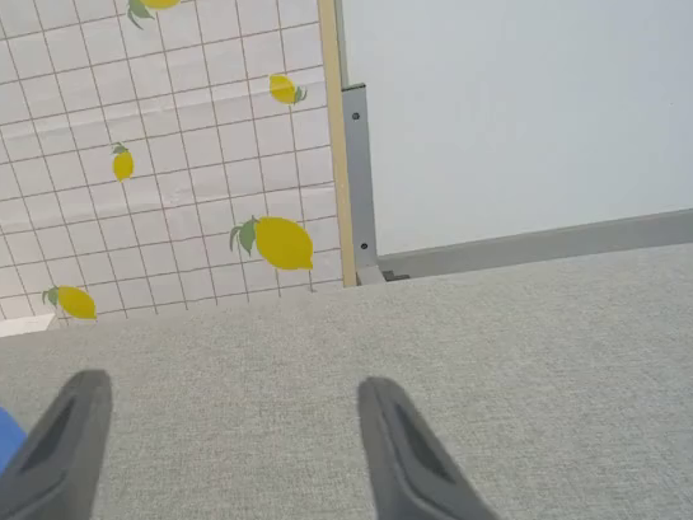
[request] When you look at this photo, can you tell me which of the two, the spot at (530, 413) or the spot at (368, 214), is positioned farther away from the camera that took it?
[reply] the spot at (368, 214)
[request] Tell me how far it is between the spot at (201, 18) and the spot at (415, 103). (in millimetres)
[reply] 379 mm
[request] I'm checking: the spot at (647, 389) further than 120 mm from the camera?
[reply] yes
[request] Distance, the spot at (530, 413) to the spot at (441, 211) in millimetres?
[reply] 846 mm
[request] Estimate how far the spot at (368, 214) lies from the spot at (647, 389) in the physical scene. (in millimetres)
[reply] 796 mm
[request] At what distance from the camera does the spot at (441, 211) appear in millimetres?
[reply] 1113 mm
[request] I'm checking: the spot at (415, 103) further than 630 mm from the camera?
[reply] yes
